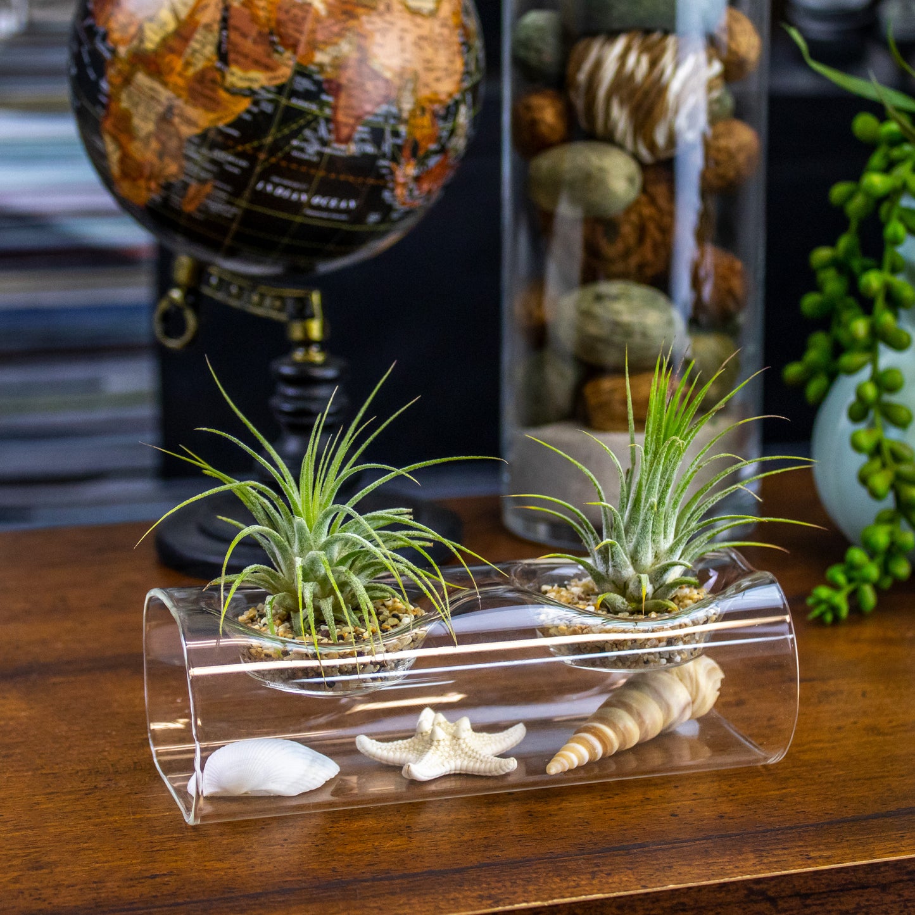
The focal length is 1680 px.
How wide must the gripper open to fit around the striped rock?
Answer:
Maybe 2.4 inches.
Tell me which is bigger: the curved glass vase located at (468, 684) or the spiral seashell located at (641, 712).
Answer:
Going with the curved glass vase.
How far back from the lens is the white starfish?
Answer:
It's roughly 19.1 inches from the lens.
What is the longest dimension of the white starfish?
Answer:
1.9 inches or so.
